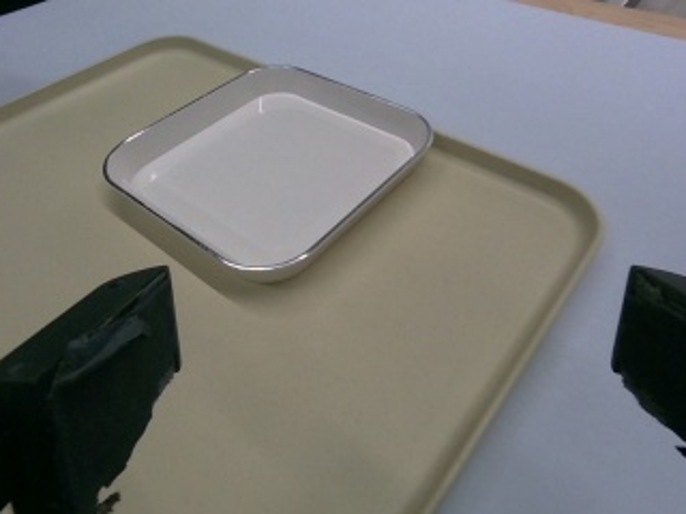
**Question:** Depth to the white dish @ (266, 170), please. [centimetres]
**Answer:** 28.6 cm or so.

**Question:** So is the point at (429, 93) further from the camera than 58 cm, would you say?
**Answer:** No.

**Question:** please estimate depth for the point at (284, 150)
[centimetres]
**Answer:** 29.8 cm.

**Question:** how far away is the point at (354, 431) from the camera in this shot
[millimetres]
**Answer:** Approximately 178 mm.

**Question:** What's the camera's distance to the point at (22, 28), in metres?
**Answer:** Approximately 0.451 m.

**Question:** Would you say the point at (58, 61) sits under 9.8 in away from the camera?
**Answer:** No.

